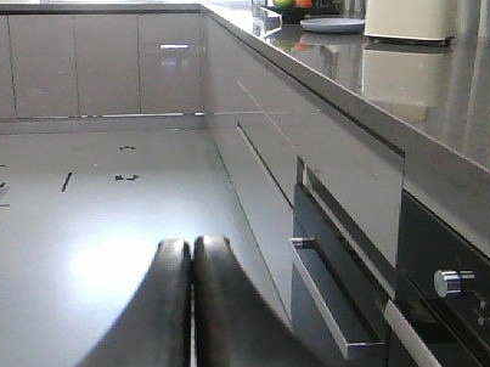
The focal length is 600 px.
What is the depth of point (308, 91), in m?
1.322
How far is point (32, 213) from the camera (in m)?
2.673
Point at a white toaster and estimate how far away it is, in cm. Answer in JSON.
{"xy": [405, 11], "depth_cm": 158.8}
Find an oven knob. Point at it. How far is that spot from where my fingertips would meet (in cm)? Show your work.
Where the fingertips would meet: pixel (191, 277), depth ≈ 12.0 cm
Oven knob: pixel (451, 282), depth ≈ 68.9 cm
Forward = object depth - fingertip depth = 68.9 - 12.0 = 56.9 cm
Right of the fingertips ≈ 29.6 cm
Down from the fingertips ≈ 14.6 cm
Straight-line distance = √(forward² + right² + down²) = √(56.9² + 29.6² + 14.6²) = 65.8 cm
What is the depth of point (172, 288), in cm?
9.4
